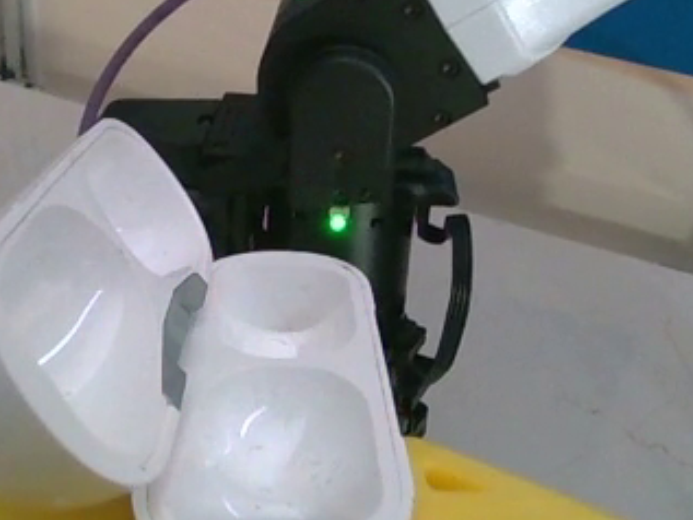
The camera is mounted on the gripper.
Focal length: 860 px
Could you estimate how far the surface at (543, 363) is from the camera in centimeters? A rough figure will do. 57
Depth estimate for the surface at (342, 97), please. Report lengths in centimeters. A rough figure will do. 26
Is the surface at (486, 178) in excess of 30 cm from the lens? yes
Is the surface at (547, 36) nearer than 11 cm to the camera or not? no
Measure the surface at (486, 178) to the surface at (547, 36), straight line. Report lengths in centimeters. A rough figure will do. 50
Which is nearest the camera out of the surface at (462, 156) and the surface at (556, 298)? surface at (556, 298)
